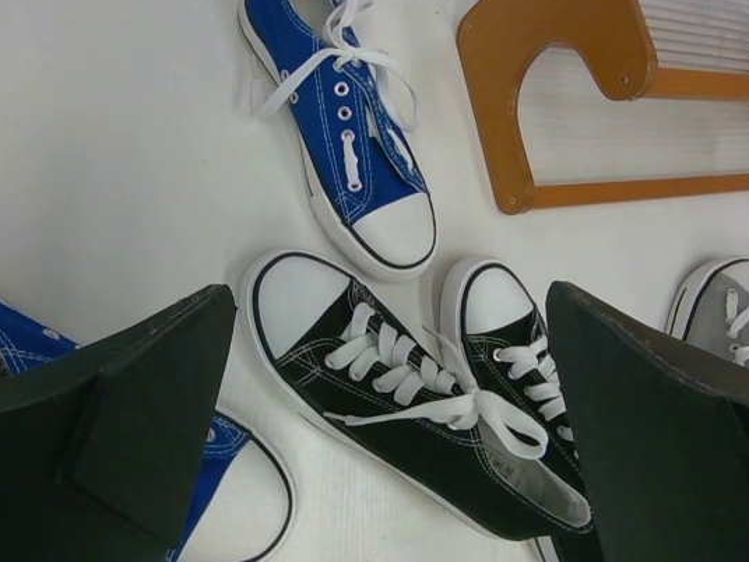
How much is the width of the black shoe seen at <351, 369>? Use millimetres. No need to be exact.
87 millimetres
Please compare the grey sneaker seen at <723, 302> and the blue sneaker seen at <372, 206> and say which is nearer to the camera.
The blue sneaker
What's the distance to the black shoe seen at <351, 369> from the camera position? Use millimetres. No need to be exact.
331 millimetres
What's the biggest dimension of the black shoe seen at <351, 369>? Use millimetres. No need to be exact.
247 millimetres
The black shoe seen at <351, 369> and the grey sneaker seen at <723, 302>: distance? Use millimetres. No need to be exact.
388 millimetres
